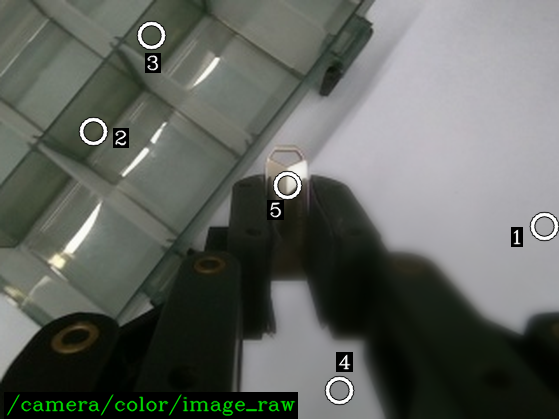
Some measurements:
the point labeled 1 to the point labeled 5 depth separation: 8cm
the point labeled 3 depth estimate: 16cm
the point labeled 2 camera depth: 16cm
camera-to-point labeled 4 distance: 17cm
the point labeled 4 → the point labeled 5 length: 11cm
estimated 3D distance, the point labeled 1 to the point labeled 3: 20cm
